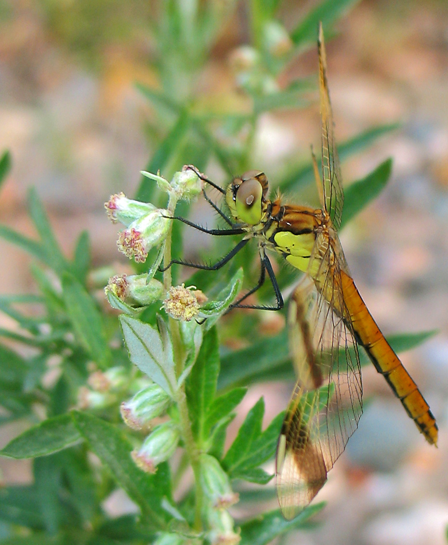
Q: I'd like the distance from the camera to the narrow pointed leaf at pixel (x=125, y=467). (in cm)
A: 8.3
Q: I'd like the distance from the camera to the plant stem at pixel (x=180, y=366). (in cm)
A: 7.9
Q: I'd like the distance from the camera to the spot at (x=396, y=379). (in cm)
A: 11.2
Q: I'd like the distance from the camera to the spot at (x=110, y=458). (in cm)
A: 8.3
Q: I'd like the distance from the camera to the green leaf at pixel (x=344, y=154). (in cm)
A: 11.5
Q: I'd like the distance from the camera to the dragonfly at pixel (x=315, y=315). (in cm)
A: 9.5
